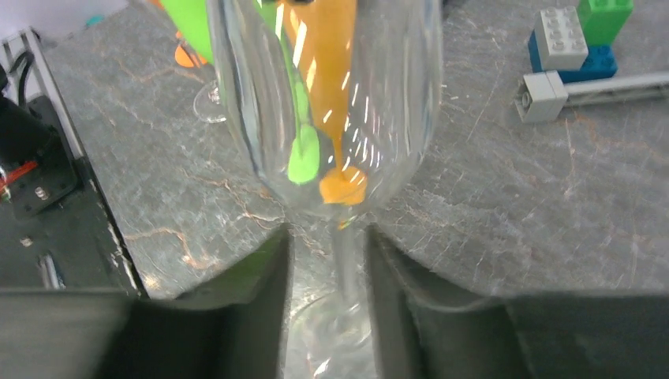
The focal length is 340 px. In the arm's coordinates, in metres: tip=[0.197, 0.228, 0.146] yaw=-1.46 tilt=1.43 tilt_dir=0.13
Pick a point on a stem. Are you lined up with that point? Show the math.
Stem: pixel (345, 264)
Where the gripper would land, going straight down: (359, 302)
Gap right in the picture ≈ -0.010 m
Gap up in the picture ≈ 0.031 m
Picture right, in the arm's axes = (cos(yaw), sin(yaw)) = (cos(-1.46), sin(-1.46)) = (0.111, -0.994)
Picture up, in the arm's axes = (-sin(yaw), cos(yaw)) = (0.994, 0.111)
Move = gap right × picture right + gap up × picture up = -0.010 × (0.111, -0.994) + 0.031 × (0.994, 0.111) = (0.030, 0.013) m
Goal = tip + move = (0.197, 0.228) + (0.030, 0.013) = (0.227, 0.241) m
Length of the move = √(0.030² + 0.013²) = 0.033 m
Lined up (within 0.02 m)? 0.033 ≥ 0.02, so no
